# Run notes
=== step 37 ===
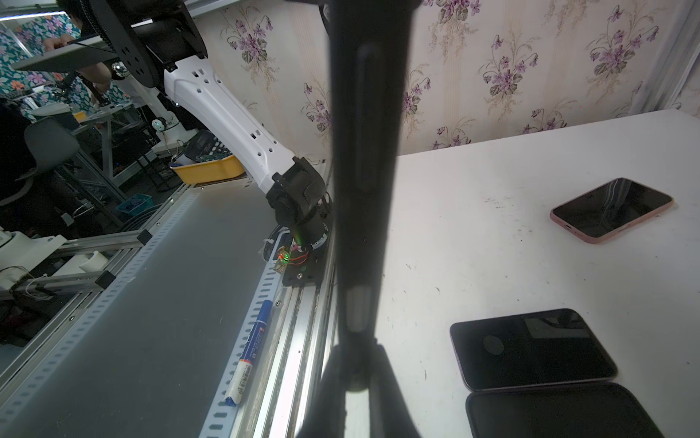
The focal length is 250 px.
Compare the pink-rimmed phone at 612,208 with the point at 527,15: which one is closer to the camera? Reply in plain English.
The pink-rimmed phone at 612,208 is the nearer one.
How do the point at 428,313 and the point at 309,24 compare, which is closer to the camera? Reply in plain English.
the point at 428,313
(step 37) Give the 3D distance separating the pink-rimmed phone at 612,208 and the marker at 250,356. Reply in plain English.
About 56.9 cm, straight-line.
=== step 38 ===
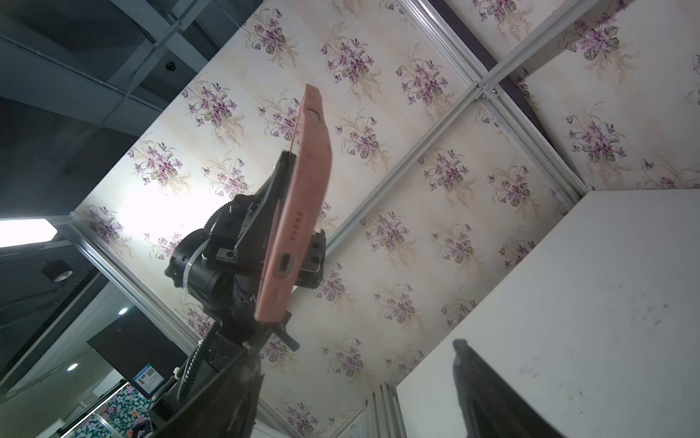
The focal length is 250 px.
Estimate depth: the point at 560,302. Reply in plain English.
Roughly 48.0 cm.
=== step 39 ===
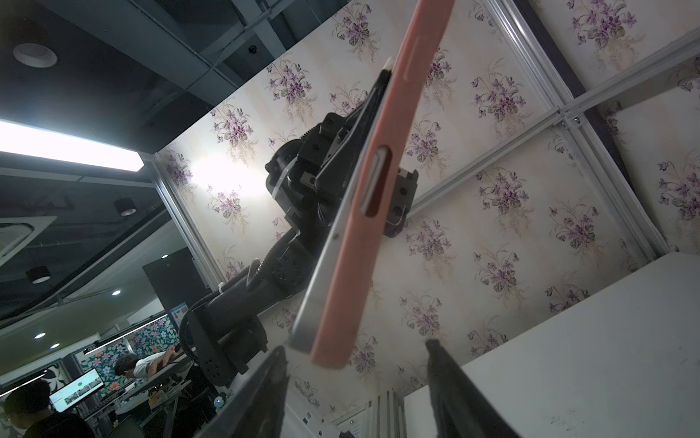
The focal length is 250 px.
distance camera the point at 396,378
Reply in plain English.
70.5 cm from the camera.
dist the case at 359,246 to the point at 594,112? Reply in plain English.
Approximately 83.8 cm.
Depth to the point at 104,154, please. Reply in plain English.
The point at 104,154 sits about 59.1 cm away.
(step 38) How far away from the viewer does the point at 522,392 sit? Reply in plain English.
Somewhere near 41.6 cm.
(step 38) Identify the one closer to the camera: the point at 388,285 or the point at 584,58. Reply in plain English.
The point at 584,58 is in front.
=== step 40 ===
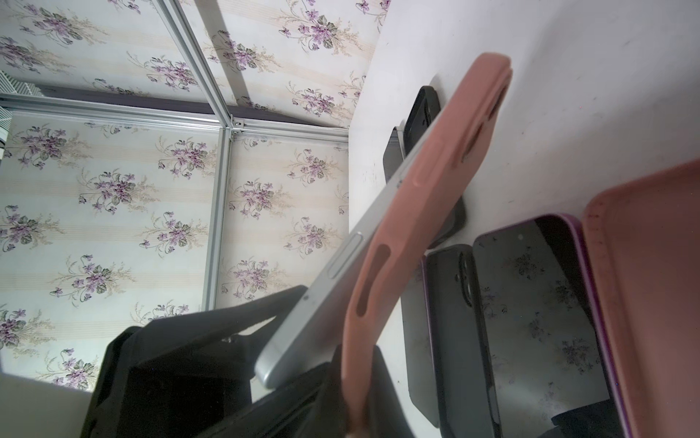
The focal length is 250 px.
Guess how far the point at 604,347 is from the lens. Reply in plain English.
9.9 cm from the camera.
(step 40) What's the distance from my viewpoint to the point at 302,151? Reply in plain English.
It's 82.6 cm away.
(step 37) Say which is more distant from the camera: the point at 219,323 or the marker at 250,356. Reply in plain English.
It would be the point at 219,323.
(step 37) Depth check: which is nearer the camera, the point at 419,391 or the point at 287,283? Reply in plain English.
The point at 419,391, it seems.
